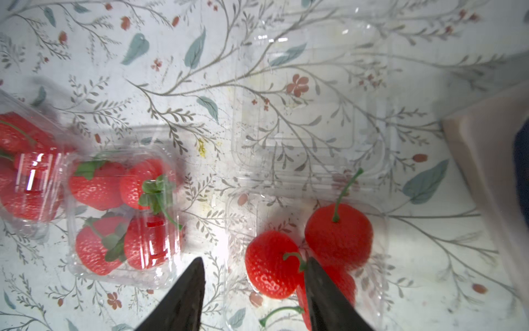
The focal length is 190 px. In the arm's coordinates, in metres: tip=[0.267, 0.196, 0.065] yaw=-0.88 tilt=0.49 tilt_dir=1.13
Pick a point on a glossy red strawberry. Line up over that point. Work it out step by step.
Glossy red strawberry: pixel (274, 275)
Going straight down, the gripper lands at: (266, 244)
Offset right in the image ~ 0.006 m
Offset up in the image ~ -0.016 m
Image right, in the arm's axes = (cos(yaw), sin(yaw)) = (cos(-0.88), sin(-0.88)) = (0.637, -0.771)
Image up, in the arm's axes = (-sin(yaw), cos(yaw)) = (0.771, 0.637)
Move = offset right * image right + offset up * image up = 0.006 * (0.637, -0.771) + (-0.016) * (0.771, 0.637) = (-0.009, -0.015) m
Goal = tip + move = (0.267, 0.196) + (-0.009, -0.015) = (0.258, 0.181) m
Length of the move = sqrt((-0.009)**2 + (-0.015)**2) = 0.017 m
Lined up before the move (within 0.02 m)? 0.017 < 0.02, so yes
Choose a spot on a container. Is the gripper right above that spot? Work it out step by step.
Container: pixel (122, 184)
Going straight down, the gripper lands at: (266, 244)
Offset right in the image ~ -0.106 m
Offset up in the image ~ 0.034 m
Image right, in the arm's axes = (cos(yaw), sin(yaw)) = (cos(-0.88), sin(-0.88)) = (0.637, -0.771)
Image up, in the arm's axes = (-sin(yaw), cos(yaw)) = (0.771, 0.637)
Move = offset right * image right + offset up * image up = -0.106 * (0.637, -0.771) + 0.034 * (0.771, 0.637) = (-0.041, 0.103) m
Goal = tip + move = (0.267, 0.196) + (-0.041, 0.103) = (0.226, 0.299) m
Length of the move = sqrt((-0.041)**2 + 0.103**2) = 0.111 m
Lined up (within 0.02 m)? 0.111 >= 0.02, so no
